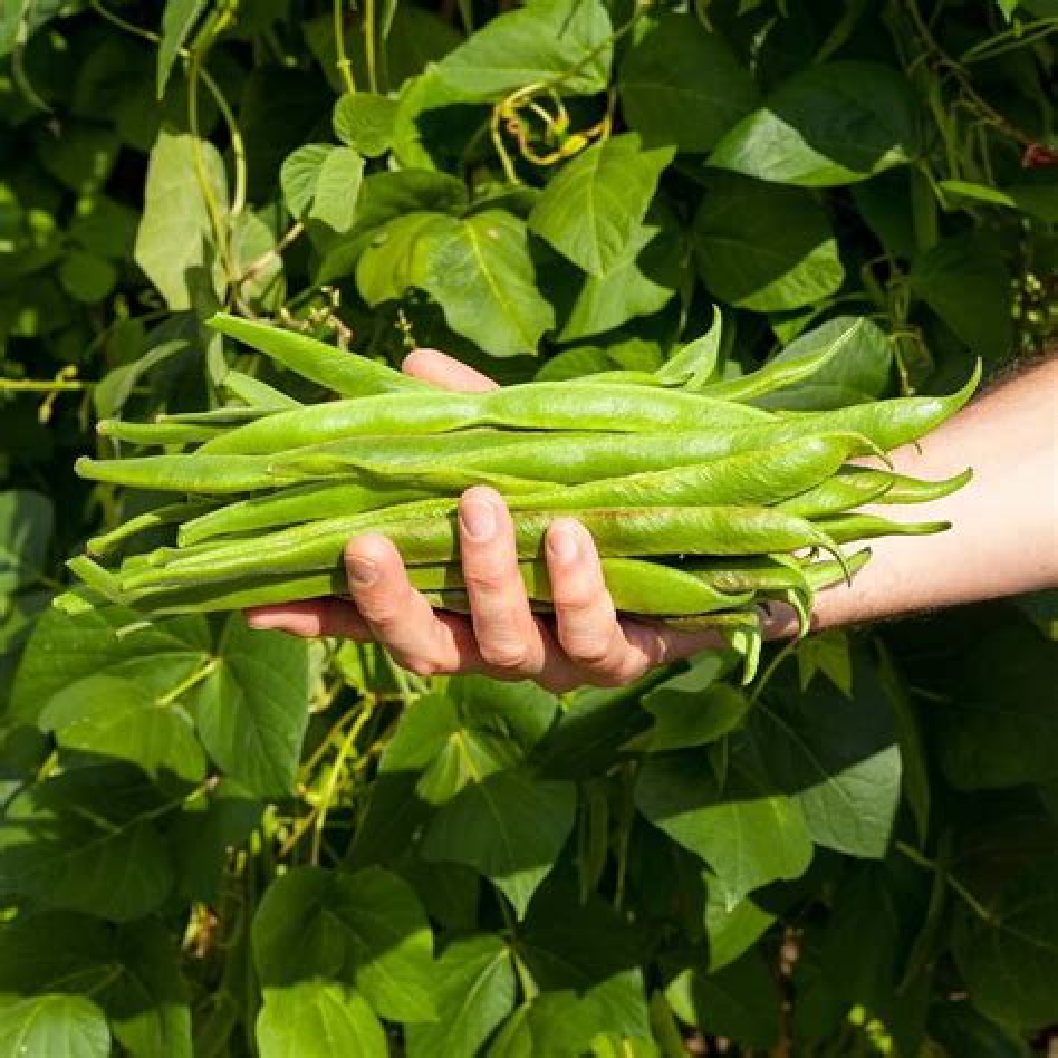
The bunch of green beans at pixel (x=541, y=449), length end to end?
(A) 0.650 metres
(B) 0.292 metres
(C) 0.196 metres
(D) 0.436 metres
B

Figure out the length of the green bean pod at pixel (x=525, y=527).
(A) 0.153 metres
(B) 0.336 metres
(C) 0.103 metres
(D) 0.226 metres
D

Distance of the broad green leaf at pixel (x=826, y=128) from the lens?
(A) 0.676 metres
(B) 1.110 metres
B

